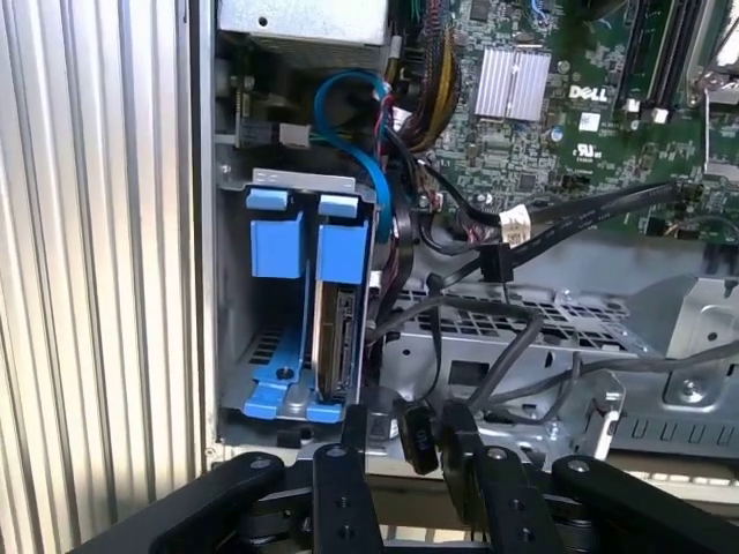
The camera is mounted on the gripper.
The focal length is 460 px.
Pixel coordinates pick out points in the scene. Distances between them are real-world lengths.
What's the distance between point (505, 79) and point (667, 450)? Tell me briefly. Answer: Straight-line distance, point (505, 79) to point (667, 450): 0.267 metres.
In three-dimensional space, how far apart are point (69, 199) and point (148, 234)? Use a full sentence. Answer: In the real scene, point (69, 199) and point (148, 234) are separated by 0.064 metres, point to point.
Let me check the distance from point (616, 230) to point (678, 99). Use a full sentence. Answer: Measured in 3D, the distance from point (616, 230) to point (678, 99) is 0.094 metres.
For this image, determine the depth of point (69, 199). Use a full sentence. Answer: Along the camera's viewing axis, point (69, 199) is 0.352 metres out.
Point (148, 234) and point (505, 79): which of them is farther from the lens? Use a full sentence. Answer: Comparing point (148, 234) with point (505, 79), the object at greater depth is point (148, 234).
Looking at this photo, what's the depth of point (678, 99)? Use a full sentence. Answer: The distance from the camera to point (678, 99) is 0.304 metres.
